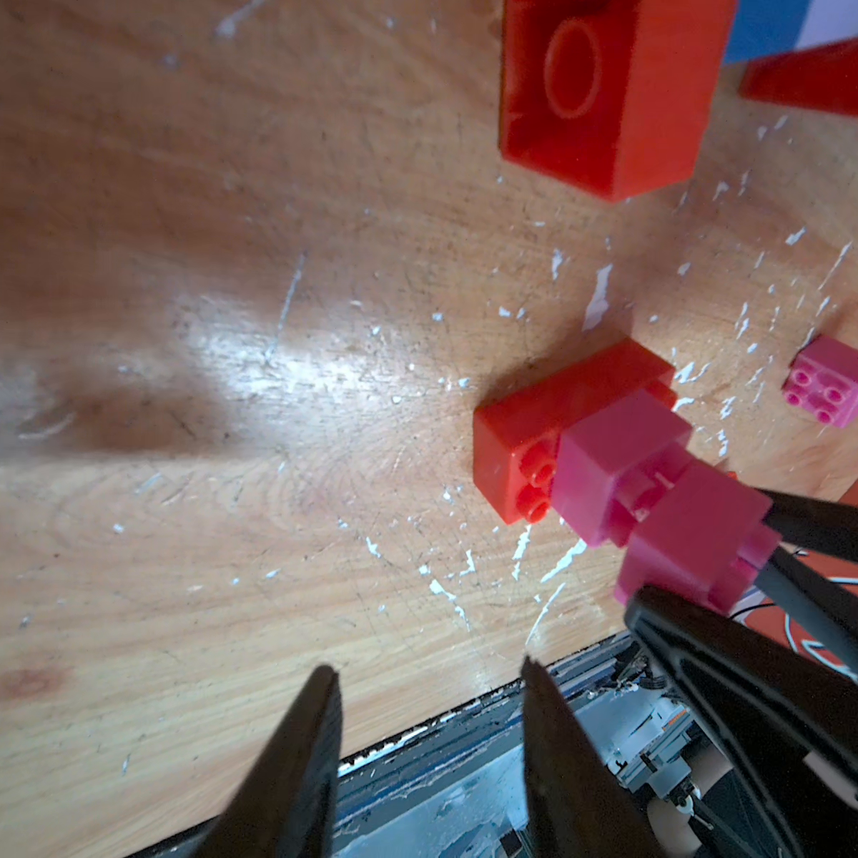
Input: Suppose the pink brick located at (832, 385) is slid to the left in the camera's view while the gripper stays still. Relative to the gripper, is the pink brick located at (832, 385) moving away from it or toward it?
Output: toward it
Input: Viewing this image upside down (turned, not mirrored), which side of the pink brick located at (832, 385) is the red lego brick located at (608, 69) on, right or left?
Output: right
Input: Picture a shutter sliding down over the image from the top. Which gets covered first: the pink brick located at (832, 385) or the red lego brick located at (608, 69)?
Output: the red lego brick
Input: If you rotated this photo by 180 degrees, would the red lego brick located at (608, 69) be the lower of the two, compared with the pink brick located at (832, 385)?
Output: yes
